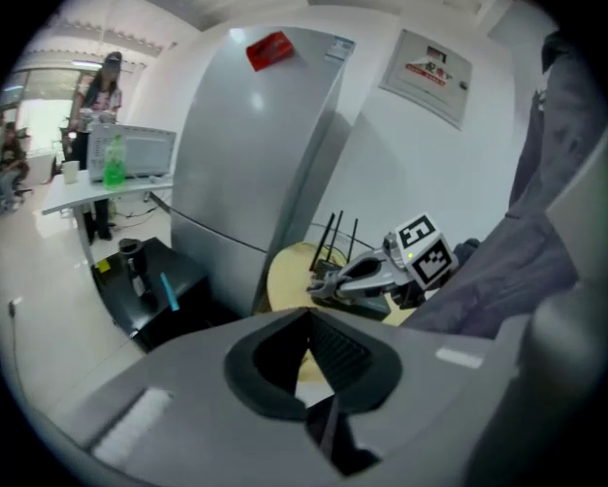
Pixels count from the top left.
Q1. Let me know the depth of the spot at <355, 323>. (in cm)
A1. I'd estimate 8.3 cm.

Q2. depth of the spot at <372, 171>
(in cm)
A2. Its depth is about 62.9 cm.

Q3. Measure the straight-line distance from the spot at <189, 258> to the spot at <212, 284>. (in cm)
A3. Estimated: 17.6 cm.

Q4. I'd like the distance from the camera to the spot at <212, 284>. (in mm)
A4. It's roughly 664 mm from the lens.

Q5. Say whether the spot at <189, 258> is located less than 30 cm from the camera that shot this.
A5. No.

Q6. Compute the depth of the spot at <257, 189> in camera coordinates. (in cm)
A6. Maybe 47.1 cm.

